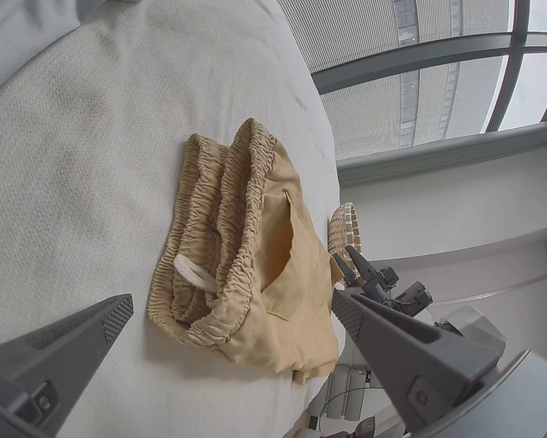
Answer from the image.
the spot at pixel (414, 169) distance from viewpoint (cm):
179.2
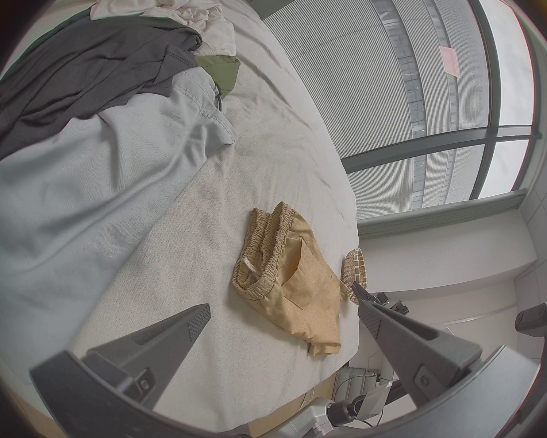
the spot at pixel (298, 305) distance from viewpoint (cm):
29.9
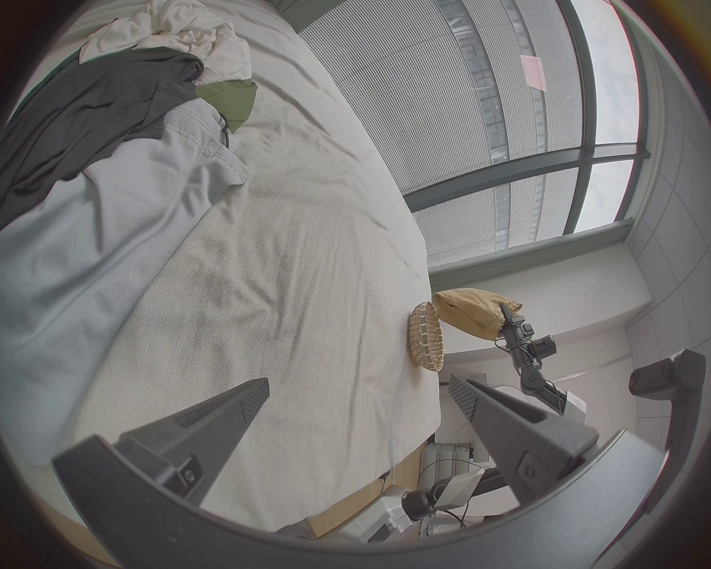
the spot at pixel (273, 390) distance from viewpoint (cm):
20.7
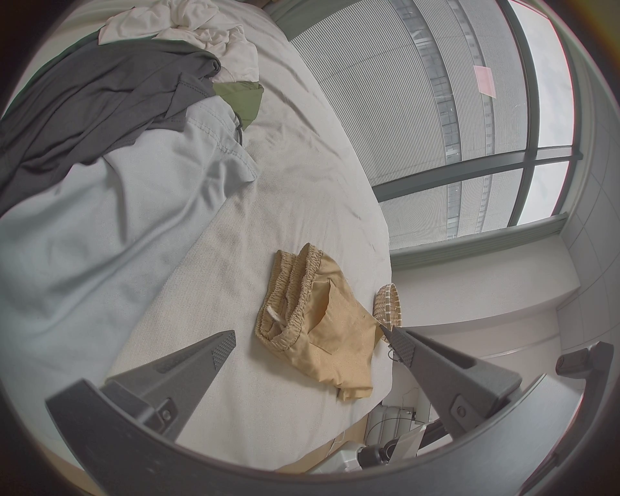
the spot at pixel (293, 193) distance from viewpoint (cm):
32.2
